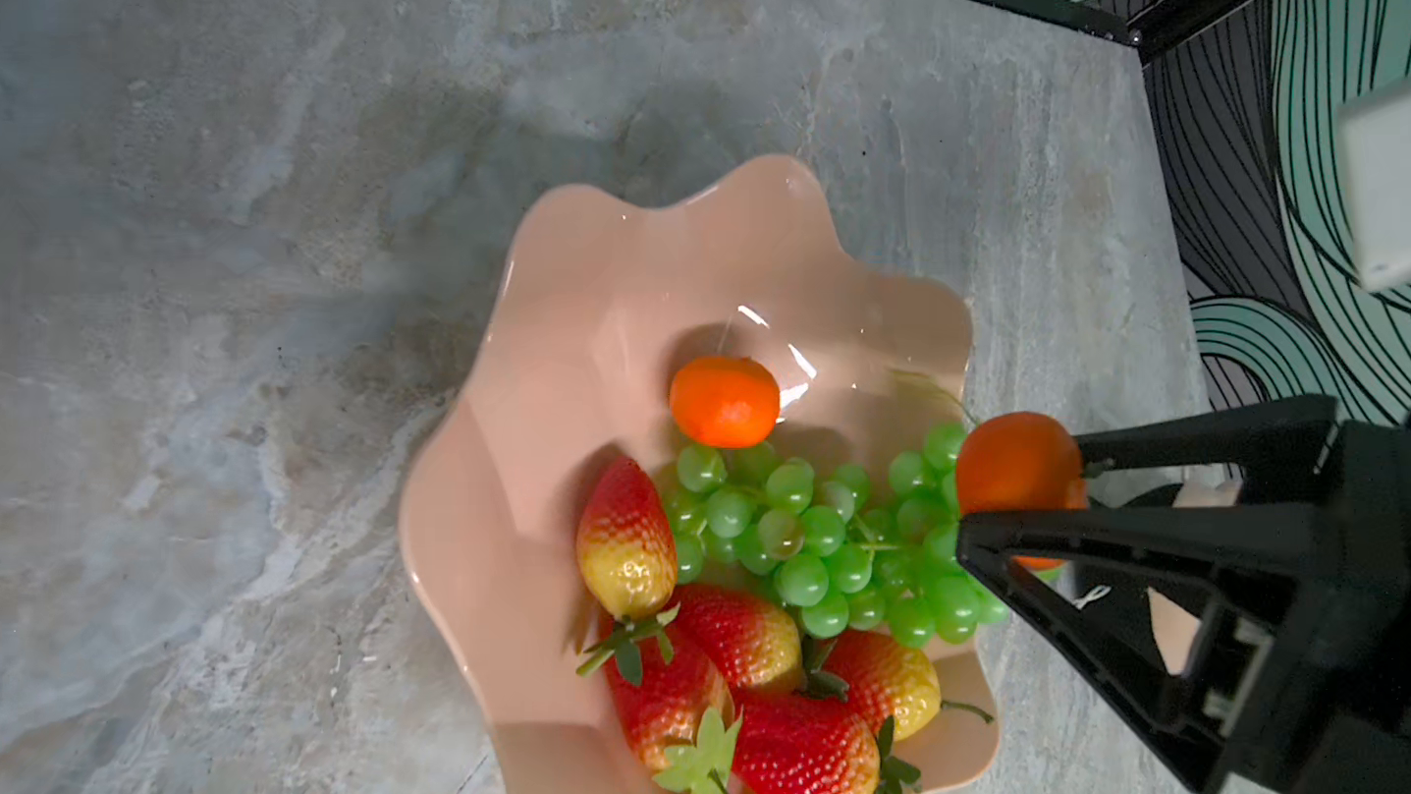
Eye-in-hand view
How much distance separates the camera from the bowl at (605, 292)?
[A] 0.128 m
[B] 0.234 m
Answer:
[B]
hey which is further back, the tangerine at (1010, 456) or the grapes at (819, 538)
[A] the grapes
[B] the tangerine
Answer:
[A]
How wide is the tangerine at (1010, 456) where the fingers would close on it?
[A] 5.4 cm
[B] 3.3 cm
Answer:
[B]
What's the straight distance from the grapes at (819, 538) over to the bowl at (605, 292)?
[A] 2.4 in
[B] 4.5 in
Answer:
[B]
